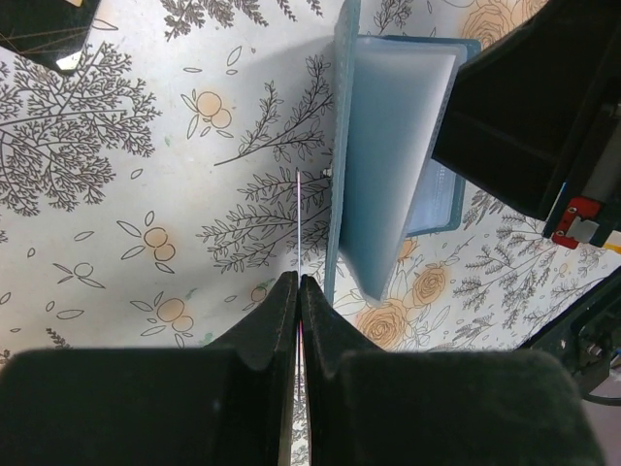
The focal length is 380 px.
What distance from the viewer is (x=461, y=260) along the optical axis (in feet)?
0.82

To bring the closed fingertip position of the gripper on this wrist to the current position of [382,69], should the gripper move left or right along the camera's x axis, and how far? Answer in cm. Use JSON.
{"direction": "right", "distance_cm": 2.5}

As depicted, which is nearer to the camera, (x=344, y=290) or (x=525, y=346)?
(x=344, y=290)

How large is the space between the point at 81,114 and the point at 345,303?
0.16 m

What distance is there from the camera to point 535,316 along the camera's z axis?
30.6 centimetres

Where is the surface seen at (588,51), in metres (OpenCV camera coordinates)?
(0.078, -0.050, 0.103)

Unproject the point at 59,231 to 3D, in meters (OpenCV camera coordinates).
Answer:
(-0.096, -0.002, 0.149)

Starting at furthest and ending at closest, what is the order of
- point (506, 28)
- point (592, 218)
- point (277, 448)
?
point (506, 28) → point (592, 218) → point (277, 448)

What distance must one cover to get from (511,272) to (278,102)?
0.21 m

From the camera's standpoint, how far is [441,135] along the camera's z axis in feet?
0.52

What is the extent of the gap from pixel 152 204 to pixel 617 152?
159 mm

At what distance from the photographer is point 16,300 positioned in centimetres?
15.0

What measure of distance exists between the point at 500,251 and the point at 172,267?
8.48 inches

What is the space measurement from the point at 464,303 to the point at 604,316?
0.18m

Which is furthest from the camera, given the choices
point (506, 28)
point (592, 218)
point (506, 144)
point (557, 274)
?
point (557, 274)

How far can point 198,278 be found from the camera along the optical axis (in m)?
0.18

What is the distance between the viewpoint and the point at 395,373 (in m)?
0.03

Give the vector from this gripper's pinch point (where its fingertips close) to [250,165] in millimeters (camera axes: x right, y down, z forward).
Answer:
(-22, -50, 22)

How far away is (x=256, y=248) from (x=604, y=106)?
0.14m

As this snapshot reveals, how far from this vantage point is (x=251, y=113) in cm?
16.4

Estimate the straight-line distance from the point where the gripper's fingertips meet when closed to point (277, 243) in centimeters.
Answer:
4.4

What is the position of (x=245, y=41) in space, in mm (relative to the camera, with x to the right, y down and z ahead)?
(-24, -79, 154)

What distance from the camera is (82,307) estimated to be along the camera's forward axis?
0.16 meters

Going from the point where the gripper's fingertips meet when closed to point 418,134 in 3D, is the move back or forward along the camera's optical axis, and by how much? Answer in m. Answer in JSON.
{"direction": "back", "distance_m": 0.044}

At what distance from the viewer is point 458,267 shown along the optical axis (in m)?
0.25

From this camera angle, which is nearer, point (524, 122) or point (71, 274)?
point (524, 122)

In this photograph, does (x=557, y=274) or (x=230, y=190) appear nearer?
(x=230, y=190)
